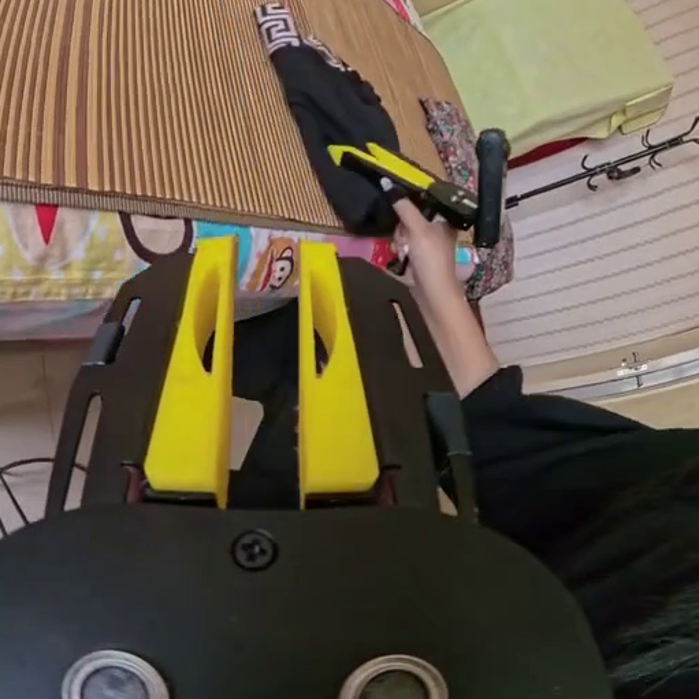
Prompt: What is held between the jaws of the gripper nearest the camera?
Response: Nothing, they are open

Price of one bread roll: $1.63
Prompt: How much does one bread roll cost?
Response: $1.63

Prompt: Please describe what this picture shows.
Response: Seen from above a black gripper with yellow jaws, a person in black holds a similar gripper over dark clothing on a striped brown mat.

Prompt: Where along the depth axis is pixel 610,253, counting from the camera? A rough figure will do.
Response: about 2059 millimeters

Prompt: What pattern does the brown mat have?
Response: Narrow stripes

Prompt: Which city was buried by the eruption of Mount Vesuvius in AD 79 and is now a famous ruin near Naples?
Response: The city was Pompeii.

